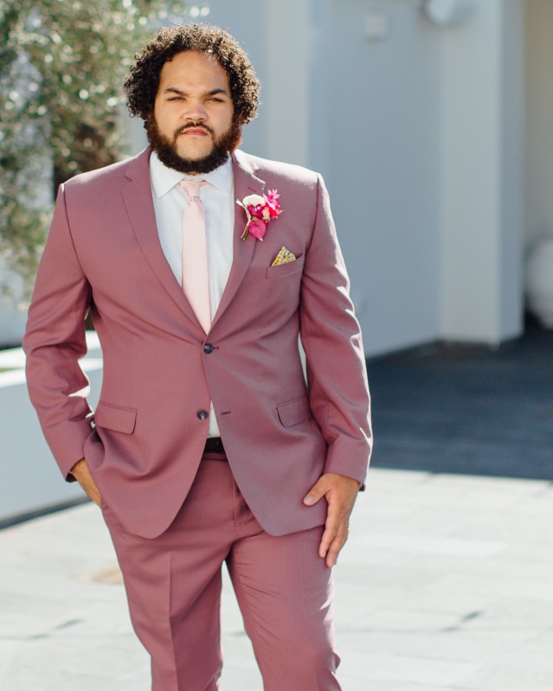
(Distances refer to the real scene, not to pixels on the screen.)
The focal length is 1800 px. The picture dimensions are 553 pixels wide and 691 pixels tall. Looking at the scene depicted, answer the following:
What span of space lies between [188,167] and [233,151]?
14 centimetres

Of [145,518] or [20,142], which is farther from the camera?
[20,142]

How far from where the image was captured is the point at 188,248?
3474mm

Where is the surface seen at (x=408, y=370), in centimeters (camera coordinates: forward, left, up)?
(1201, -88, -17)

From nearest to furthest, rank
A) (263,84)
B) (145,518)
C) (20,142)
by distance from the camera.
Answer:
(145,518) → (20,142) → (263,84)

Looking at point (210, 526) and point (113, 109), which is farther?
point (113, 109)

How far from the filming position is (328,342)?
3.54m

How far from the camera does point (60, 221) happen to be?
11.6ft

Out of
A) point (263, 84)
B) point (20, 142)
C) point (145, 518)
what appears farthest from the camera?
point (263, 84)

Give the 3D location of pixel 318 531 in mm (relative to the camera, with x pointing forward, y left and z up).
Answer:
(3483, -80, -361)

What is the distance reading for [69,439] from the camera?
138 inches

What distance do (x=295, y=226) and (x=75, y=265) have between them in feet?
1.44

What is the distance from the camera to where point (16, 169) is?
24.0 ft

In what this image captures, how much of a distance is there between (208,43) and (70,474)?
2.91ft

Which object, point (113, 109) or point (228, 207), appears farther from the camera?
point (113, 109)

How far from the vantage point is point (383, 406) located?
10.5 meters

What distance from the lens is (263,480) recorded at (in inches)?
134

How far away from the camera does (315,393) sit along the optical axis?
11.8 ft

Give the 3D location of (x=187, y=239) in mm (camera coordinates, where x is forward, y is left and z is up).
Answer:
(3479, 173, 204)

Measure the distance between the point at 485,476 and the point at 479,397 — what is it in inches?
93.6

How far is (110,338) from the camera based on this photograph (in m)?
3.52

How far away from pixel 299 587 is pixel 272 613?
7 cm

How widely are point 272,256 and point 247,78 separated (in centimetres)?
40
